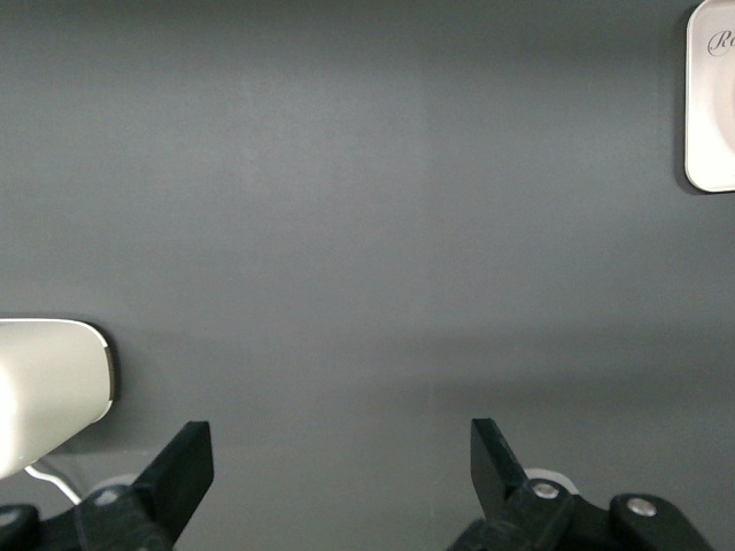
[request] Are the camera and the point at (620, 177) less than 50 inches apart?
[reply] Yes.
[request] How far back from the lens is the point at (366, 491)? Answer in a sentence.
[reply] Measured from the camera, the point at (366, 491) is 23.3 inches away.
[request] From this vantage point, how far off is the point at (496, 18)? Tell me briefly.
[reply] The depth of the point at (496, 18) is 20.2 inches.
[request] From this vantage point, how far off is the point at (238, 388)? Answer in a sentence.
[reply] In camera coordinates, the point at (238, 388) has a depth of 22.6 inches.
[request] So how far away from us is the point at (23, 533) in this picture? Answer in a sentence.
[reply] The point at (23, 533) has a depth from the camera of 3.7 inches.
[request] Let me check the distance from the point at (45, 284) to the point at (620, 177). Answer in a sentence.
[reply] In the real scene, the point at (45, 284) and the point at (620, 177) are separated by 28.6 inches, point to point.
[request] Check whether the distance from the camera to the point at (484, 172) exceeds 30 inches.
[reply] No.
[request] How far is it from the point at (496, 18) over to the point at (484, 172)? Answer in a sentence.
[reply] The distance of the point at (496, 18) from the point at (484, 172) is about 6.9 inches.
